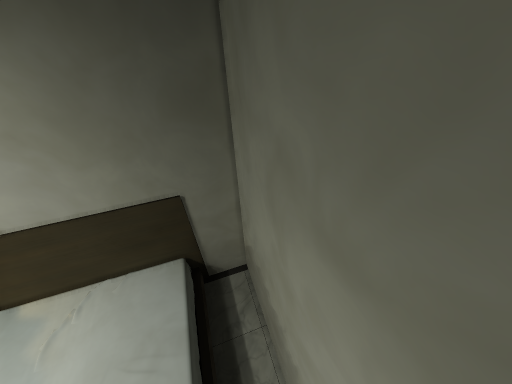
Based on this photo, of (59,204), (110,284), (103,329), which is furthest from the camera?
(110,284)

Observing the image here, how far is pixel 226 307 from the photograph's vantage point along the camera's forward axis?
6.593 ft

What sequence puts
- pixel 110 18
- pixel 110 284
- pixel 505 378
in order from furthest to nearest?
pixel 110 284 → pixel 110 18 → pixel 505 378

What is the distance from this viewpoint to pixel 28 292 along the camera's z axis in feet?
5.100

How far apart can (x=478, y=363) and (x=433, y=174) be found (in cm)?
21.8

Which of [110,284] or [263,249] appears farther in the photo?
[110,284]

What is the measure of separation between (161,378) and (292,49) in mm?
1798

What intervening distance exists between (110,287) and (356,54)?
220.0 cm

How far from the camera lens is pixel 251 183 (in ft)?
3.670

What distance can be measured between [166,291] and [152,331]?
0.280m

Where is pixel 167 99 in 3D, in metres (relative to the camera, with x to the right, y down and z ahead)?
(-0.486, -0.508, 1.083)

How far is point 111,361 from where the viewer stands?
1295 millimetres

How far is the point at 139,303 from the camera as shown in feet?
5.142

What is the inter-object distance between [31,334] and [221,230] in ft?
4.994

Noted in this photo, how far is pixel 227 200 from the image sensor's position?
166.7 centimetres

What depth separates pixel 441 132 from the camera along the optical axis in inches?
8.07

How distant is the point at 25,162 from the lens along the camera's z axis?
41.26 inches

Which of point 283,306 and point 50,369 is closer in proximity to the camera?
point 283,306

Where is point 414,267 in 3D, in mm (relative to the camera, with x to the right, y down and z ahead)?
(216, 103, 269)

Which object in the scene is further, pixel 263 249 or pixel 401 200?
pixel 263 249

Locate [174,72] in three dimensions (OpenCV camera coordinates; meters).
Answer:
(-0.422, -0.618, 1.020)

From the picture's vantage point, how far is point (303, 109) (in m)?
0.441

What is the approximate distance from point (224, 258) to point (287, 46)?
6.753 ft
